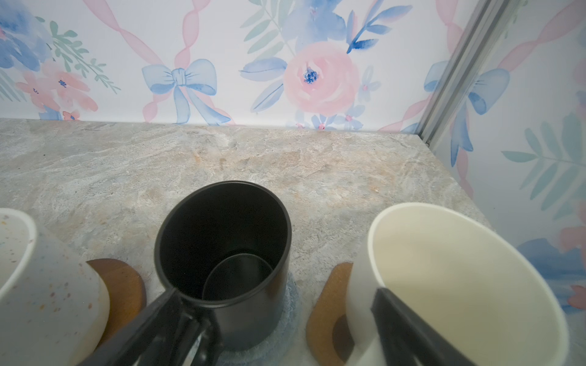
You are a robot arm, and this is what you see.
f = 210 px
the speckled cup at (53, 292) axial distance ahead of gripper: 0.8 inches
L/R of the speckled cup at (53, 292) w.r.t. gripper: left
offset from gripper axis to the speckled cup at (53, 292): left 5.2 inches and down 0.9 inches
